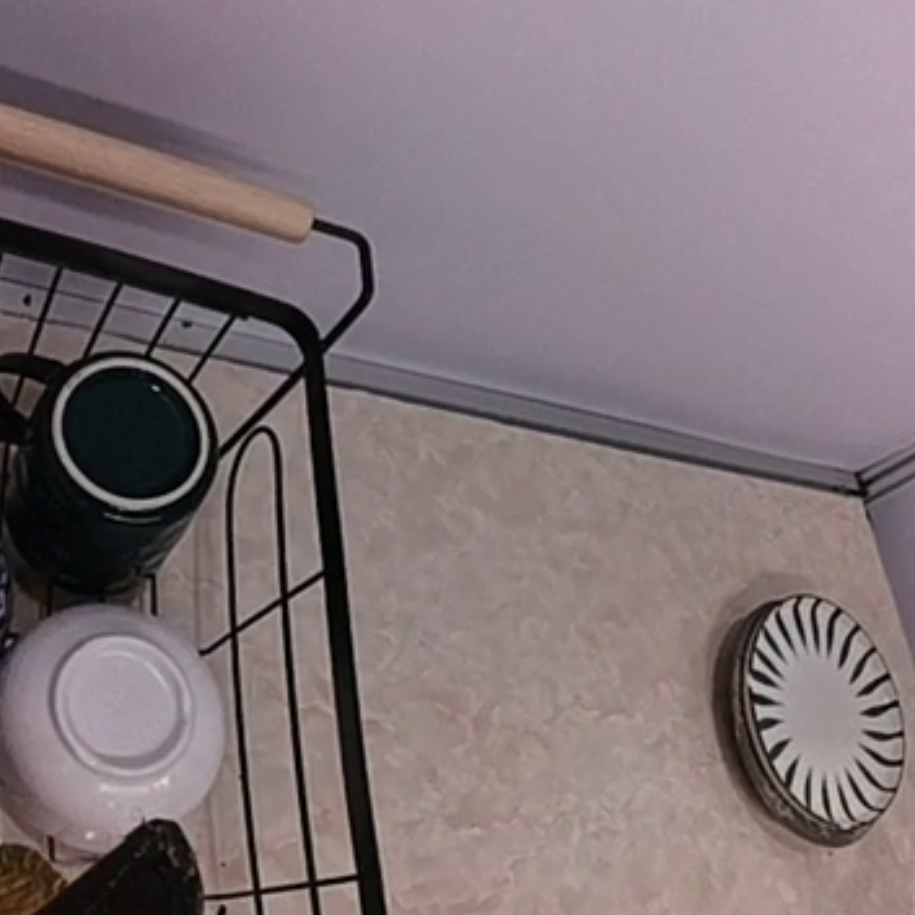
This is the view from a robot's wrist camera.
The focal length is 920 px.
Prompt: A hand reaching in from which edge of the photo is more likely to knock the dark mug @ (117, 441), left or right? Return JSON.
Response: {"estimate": "left"}

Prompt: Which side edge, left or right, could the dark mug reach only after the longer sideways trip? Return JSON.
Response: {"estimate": "right"}

